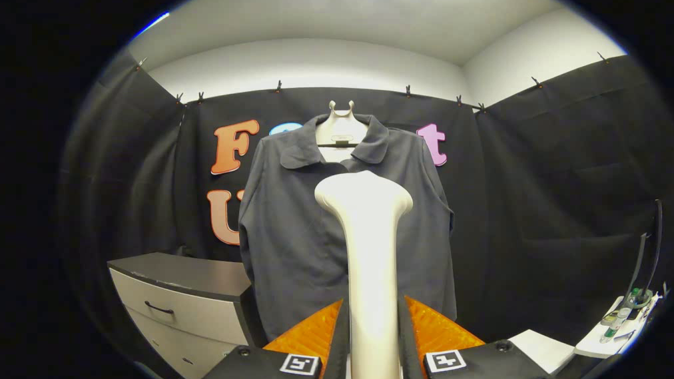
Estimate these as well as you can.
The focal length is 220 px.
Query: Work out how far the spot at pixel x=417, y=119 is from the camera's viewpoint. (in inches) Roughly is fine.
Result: 44 inches
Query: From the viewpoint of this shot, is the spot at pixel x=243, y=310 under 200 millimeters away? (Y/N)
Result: N
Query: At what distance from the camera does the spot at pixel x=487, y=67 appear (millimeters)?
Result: 1270 millimeters
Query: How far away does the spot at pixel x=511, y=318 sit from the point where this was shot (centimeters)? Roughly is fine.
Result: 67 centimeters
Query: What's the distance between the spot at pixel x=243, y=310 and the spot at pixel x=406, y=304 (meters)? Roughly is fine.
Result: 0.38 meters
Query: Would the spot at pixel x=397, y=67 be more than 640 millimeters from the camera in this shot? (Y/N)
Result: Y
